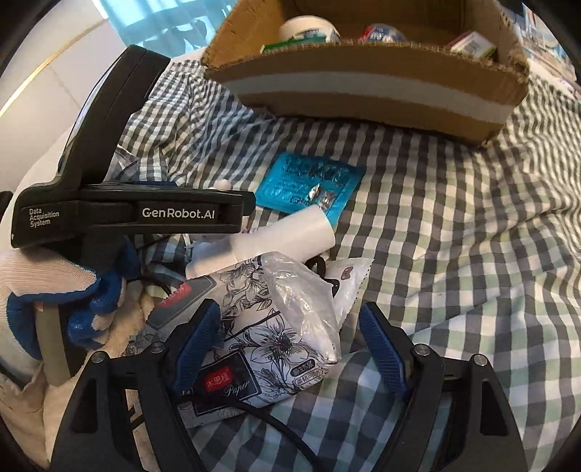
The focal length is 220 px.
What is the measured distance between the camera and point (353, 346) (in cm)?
12.5

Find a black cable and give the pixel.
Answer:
(279, 425)

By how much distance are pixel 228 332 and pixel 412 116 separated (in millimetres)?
211

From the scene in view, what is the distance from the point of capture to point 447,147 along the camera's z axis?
159mm

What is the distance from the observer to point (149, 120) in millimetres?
233

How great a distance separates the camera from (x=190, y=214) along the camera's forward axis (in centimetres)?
9.2

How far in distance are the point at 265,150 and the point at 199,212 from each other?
6.34 inches

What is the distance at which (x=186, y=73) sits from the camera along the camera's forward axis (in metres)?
0.334

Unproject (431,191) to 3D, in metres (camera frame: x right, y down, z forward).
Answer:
(0.107, -0.040, 0.142)

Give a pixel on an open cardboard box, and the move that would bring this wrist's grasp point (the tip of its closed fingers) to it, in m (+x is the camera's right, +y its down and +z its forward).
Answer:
(363, 84), offset (0.055, -0.158, 0.003)

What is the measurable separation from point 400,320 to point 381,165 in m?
0.126

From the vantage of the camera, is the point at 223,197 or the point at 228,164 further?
the point at 228,164

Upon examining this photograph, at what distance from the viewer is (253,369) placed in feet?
0.305

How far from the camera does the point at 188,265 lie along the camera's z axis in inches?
5.40

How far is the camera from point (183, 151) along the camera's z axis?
0.270 metres

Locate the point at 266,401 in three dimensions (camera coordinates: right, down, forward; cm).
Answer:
(-1.1, 7.6, 8.8)

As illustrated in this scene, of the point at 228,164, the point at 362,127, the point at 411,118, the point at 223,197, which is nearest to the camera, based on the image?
the point at 223,197

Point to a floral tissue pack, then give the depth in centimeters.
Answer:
(261, 349), 9.6 centimeters

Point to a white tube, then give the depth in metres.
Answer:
(283, 236), 0.135 metres

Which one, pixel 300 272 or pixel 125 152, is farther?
pixel 125 152

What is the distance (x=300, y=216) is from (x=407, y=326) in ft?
0.305
